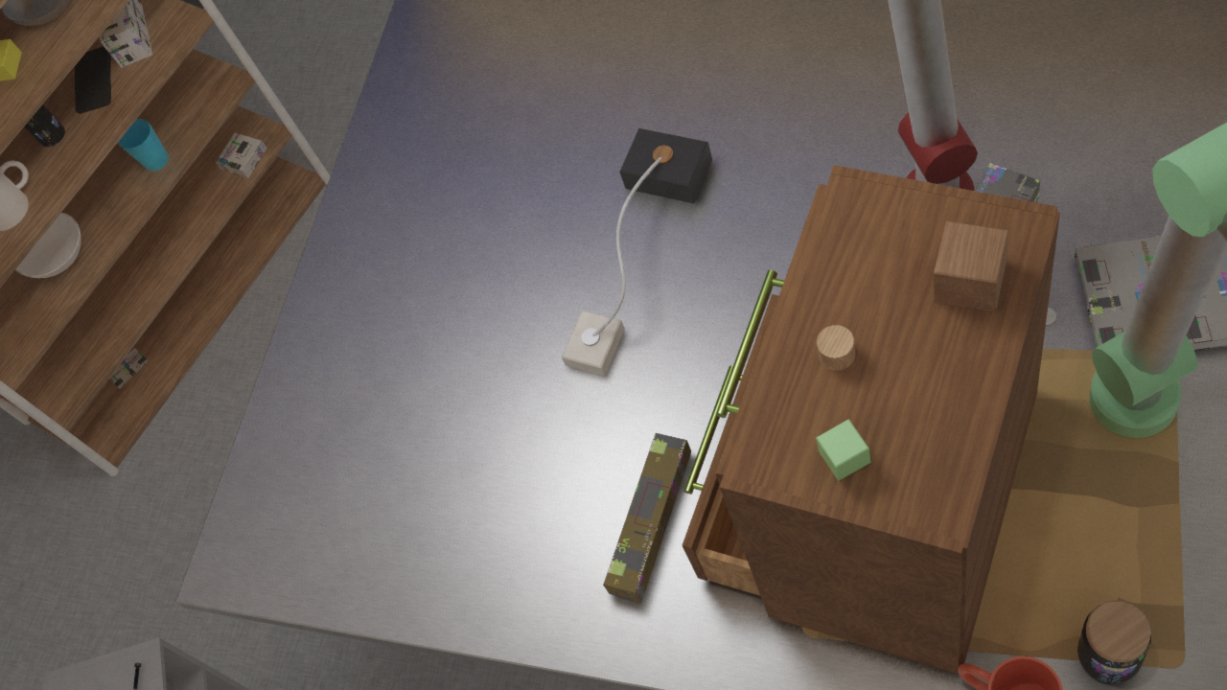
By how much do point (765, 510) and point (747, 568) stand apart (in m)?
0.28

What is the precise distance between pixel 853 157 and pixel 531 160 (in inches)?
17.80

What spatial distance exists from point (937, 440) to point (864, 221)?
0.791 ft

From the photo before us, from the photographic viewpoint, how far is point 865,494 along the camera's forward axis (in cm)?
125.0

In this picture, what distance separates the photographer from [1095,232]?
1.77 meters

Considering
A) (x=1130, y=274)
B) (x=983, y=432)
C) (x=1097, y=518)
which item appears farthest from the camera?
(x=1130, y=274)

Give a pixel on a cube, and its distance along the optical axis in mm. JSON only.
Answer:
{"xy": [844, 449], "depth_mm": 1238}

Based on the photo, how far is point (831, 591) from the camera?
4.756ft

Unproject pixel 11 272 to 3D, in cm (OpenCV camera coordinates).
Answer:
(-109.4, -13.1, 256.7)

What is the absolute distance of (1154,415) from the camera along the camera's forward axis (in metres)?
1.61

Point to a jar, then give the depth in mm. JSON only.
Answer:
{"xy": [1114, 641], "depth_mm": 1448}

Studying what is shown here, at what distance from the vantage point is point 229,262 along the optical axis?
3191mm

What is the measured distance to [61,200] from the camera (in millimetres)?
2609

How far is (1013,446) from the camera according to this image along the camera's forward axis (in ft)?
4.90

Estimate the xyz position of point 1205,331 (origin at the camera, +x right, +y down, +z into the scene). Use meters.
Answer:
(0.695, -0.016, 1.659)

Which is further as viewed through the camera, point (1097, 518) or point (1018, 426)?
point (1097, 518)

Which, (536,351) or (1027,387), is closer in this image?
(1027,387)

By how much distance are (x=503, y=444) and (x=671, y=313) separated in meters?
0.28

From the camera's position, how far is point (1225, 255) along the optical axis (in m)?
1.70
